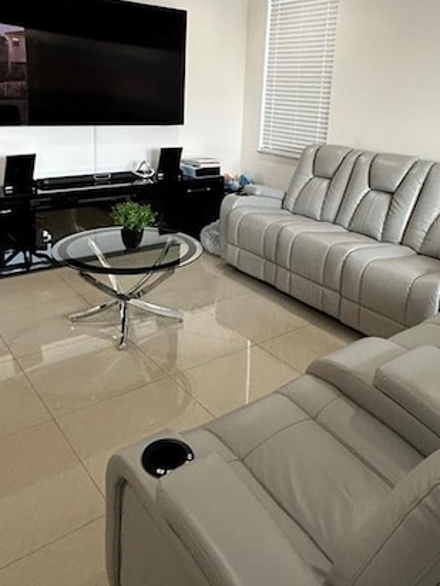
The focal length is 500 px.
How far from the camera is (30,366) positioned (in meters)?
2.65

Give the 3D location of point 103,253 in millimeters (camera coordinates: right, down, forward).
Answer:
(-669, -253, 2894)

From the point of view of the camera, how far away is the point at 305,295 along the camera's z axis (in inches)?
130

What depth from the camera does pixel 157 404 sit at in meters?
2.40

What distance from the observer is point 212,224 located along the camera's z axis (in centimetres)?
441

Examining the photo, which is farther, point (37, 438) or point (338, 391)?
point (37, 438)

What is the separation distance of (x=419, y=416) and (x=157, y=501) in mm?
753

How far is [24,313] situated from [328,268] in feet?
6.18

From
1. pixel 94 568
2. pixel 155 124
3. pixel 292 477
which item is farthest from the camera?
pixel 155 124

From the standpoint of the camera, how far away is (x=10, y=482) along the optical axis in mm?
1984

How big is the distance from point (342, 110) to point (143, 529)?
3.51m

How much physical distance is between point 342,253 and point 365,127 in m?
1.36

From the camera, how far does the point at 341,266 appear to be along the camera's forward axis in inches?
118

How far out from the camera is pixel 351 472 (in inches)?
56.3

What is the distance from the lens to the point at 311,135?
4242mm

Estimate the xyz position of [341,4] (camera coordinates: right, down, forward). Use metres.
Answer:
(0.98, -2.33, 3.65)

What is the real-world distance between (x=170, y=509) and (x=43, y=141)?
3.42 metres

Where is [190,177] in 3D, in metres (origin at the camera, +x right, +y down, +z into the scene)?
(-0.26, -1.05, 4.30)

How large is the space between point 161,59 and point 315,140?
1513 millimetres

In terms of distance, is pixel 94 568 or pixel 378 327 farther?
pixel 378 327

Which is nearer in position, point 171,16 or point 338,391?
point 338,391

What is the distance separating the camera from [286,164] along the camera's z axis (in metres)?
4.59

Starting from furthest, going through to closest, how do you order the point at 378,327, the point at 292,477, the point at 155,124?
the point at 155,124 → the point at 378,327 → the point at 292,477
